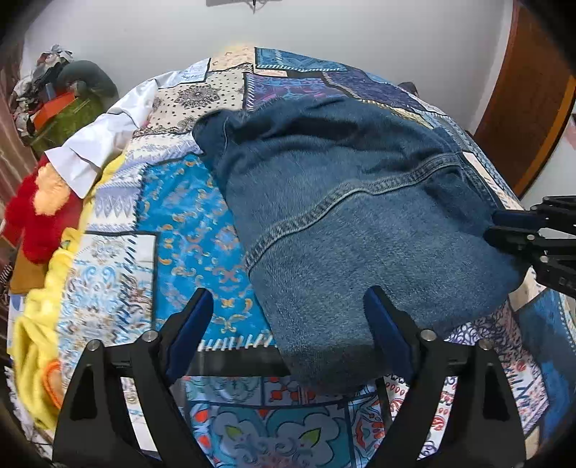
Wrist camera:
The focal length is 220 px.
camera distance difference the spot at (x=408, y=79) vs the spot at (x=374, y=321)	41.9 inches
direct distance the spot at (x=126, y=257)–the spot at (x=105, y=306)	2.7 inches
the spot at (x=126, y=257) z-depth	8.3 inches
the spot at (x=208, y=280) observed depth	9.2 inches
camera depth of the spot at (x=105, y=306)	6.4 inches
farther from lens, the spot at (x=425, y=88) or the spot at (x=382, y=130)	the spot at (x=425, y=88)
